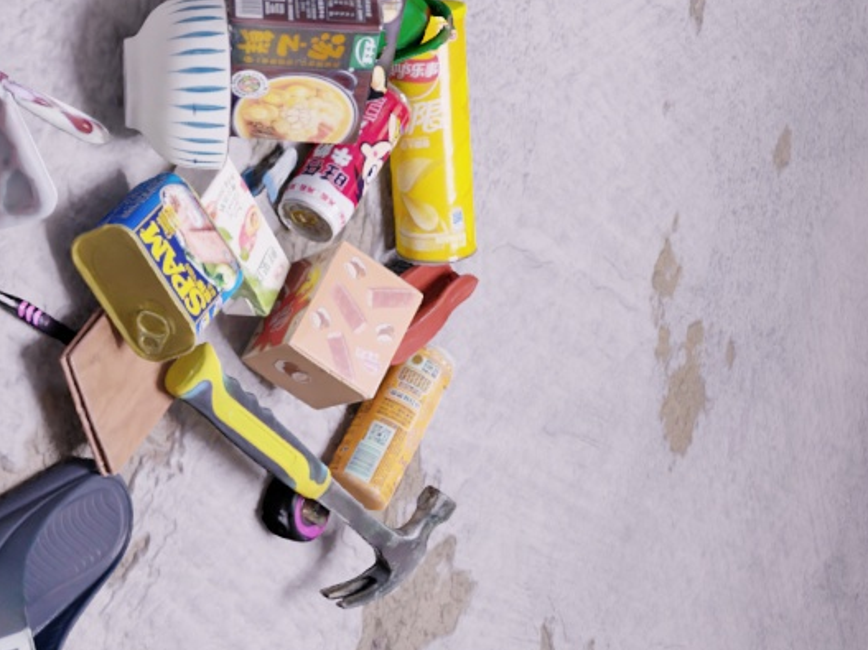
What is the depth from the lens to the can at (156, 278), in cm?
100.6
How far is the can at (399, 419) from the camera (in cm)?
127.5
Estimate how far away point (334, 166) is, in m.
1.15
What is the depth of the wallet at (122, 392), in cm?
102.6
